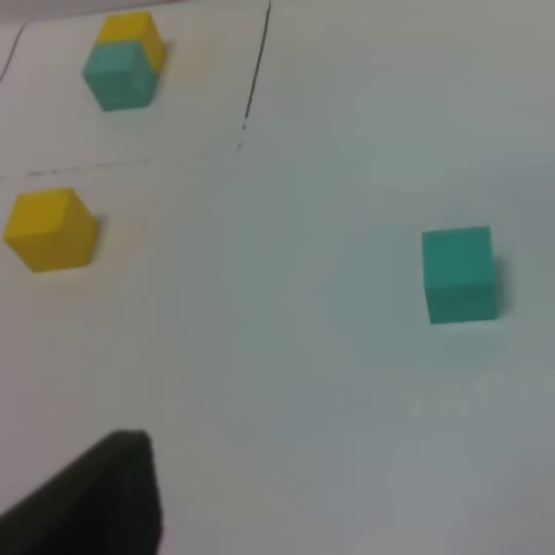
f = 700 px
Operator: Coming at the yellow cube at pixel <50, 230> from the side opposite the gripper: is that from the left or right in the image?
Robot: left
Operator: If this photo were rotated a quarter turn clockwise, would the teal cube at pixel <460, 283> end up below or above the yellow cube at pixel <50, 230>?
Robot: below
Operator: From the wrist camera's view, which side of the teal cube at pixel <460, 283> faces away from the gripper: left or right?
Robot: right
